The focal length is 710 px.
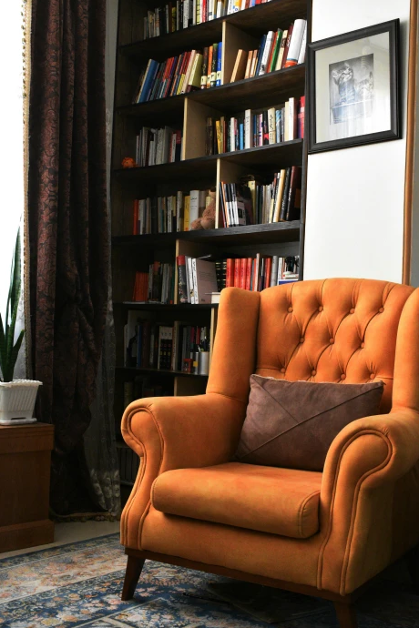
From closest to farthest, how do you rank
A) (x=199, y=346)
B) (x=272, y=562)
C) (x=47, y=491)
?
(x=272, y=562), (x=47, y=491), (x=199, y=346)

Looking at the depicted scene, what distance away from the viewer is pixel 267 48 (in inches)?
132

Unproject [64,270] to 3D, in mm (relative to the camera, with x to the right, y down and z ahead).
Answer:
(-667, -199, 3277)

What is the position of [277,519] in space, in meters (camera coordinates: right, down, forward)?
(0.18, 0.53, 1.84)

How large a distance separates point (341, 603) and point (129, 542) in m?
0.66

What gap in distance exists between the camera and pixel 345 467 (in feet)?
6.03

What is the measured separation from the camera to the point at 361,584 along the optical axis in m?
1.87

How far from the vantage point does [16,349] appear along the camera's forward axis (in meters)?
2.91

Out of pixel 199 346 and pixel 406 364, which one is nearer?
pixel 406 364

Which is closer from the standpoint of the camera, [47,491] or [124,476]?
[47,491]

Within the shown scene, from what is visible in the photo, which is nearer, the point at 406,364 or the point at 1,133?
the point at 406,364

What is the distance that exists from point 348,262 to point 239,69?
1.22 meters

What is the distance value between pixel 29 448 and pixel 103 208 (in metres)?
1.25

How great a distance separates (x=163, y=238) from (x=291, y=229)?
0.79 meters

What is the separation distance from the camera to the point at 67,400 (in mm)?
3250

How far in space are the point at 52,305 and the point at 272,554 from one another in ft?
5.61

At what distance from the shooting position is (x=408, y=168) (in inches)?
108

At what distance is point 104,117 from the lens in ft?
11.5

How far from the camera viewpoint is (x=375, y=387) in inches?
87.1

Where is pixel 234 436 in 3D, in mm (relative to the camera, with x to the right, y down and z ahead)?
(87, 427, 2486)

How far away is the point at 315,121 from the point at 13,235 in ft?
4.71

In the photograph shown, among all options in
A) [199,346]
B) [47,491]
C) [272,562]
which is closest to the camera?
[272,562]

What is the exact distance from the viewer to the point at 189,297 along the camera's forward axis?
3.58m
